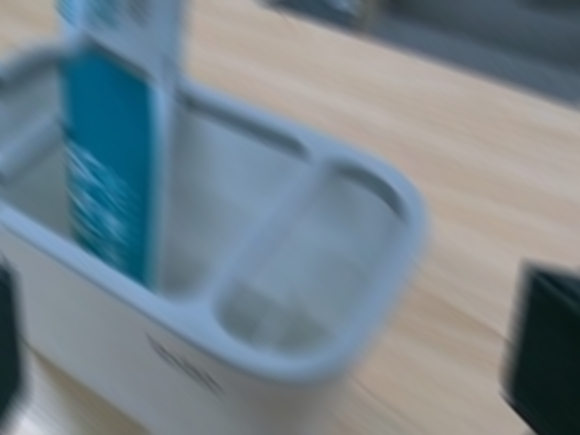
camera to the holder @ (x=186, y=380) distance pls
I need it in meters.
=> 0.152
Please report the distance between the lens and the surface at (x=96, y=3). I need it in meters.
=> 0.151
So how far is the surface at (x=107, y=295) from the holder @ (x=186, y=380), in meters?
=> 0.033
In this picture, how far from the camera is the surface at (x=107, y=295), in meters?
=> 0.138
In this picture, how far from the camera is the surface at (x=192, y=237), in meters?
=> 0.230
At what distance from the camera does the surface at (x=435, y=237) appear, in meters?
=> 0.307
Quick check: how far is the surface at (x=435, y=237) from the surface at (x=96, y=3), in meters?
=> 0.211
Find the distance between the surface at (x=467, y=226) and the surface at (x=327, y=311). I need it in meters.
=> 0.132
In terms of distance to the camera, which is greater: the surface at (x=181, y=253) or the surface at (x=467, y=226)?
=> surface at (x=467, y=226)
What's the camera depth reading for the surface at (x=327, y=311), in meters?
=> 0.211
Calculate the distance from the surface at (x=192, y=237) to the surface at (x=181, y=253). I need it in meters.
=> 0.014
